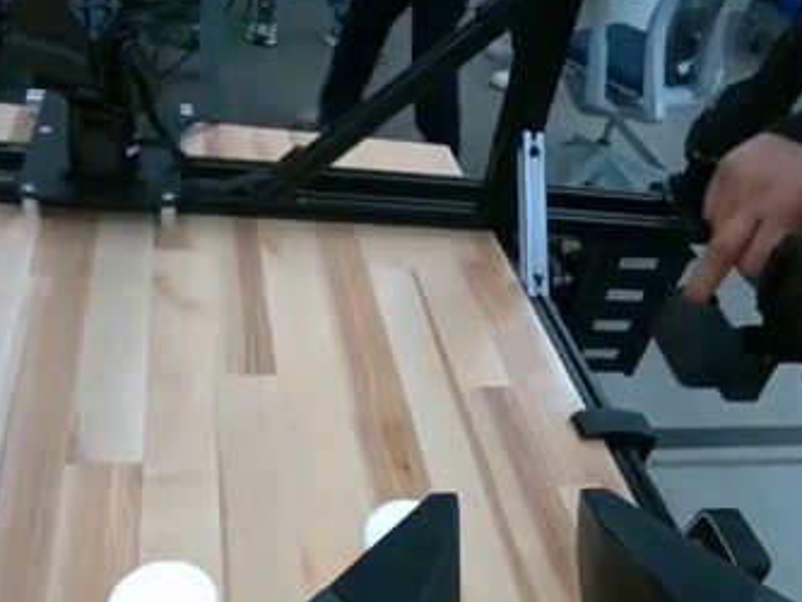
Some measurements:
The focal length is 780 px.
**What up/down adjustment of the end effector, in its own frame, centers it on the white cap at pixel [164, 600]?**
Move the gripper 14.6 cm down.

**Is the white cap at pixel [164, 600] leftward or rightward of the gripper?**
I'd say left.

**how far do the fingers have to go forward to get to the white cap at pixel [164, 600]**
Approximately 18.9 cm.

